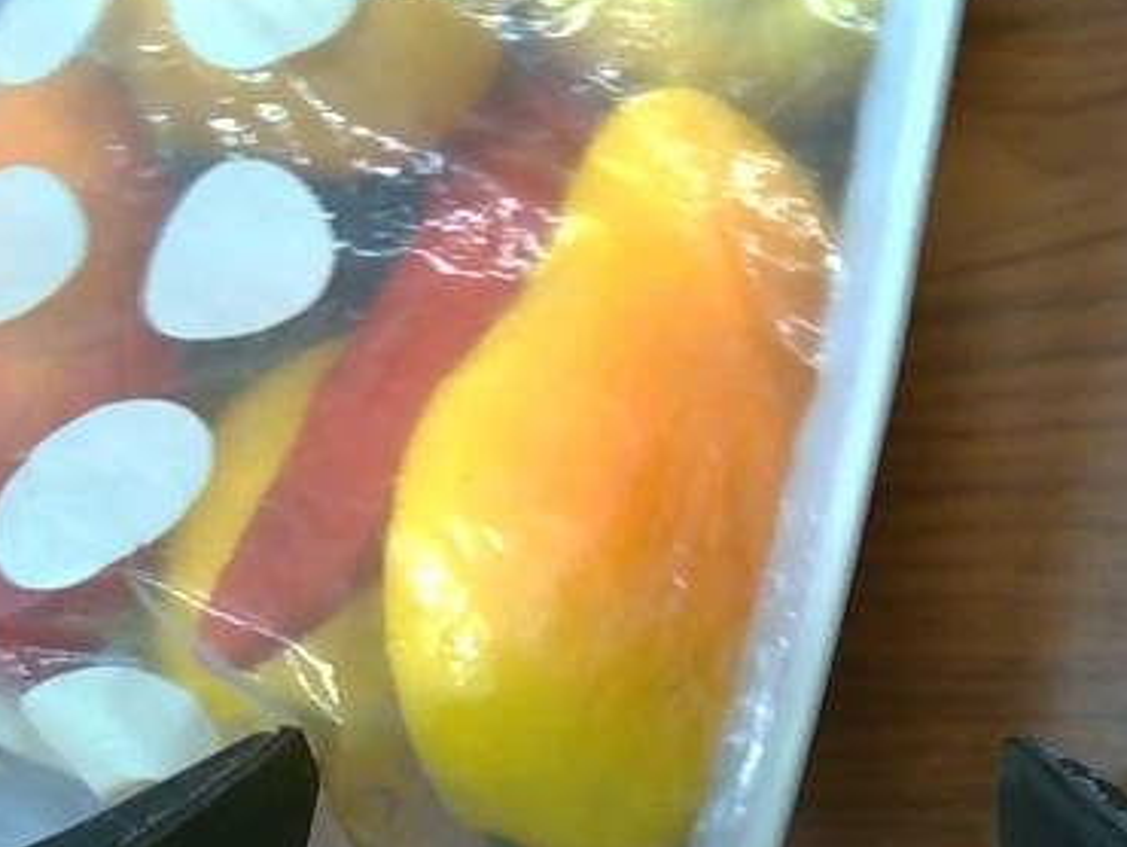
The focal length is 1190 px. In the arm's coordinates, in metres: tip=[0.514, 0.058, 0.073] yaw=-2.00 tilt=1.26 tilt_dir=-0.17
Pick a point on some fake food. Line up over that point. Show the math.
Fake food: at (592, 534)
Going straight down, the gripper lands at: (651, 769)
Gap right in the picture ≈ 0.002 m
Gap up in the picture ≈ 0.026 m
Picture right, in the arm's axes = (cos(yaw), sin(yaw)) = (cos(-2.00), sin(-2.00)) = (-0.416, -0.909)
Picture up, in the arm's axes = (-sin(yaw), cos(yaw)) = (0.909, -0.416)
Move = gap right · picture right + gap up · picture up = 0.002 · (-0.416, -0.909) + 0.026 · (0.909, -0.416) = (0.023, -0.013) m
New position = tip + move = (0.514, 0.058) + (0.023, -0.013) = (0.537, 0.045) m
Distance to move = √(0.023² + (-0.013)²) = 0.026 m
Lined up before moving (within 0.02 m)? 0.026 ≥ 0.02, so no
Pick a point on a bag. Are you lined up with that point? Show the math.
Bag: at (333, 382)
Going straight down, the gripper lands at: (651, 769)
Gap right in the picture ≈ -0.032 m
Gap up in the picture ≈ 0.051 m
Picture right, in the arm's axes = (cos(yaw), sin(yaw)) = (cos(-2.00), sin(-2.00)) = (-0.416, -0.909)
Picture up, in the arm's axes = (-sin(yaw), cos(yaw)) = (0.909, -0.416)
Move = gap right · picture right + gap up · picture up = -0.032 · (-0.416, -0.909) + 0.051 · (0.909, -0.416) = (0.060, 0.008) m
New position = tip + move = (0.514, 0.058) + (0.060, 0.008) = (0.574, 0.066) m
Distance to move = √(0.060² + 0.008²) = 0.061 m
Lined up (within 0.02 m)? 0.061 ≥ 0.02, so no
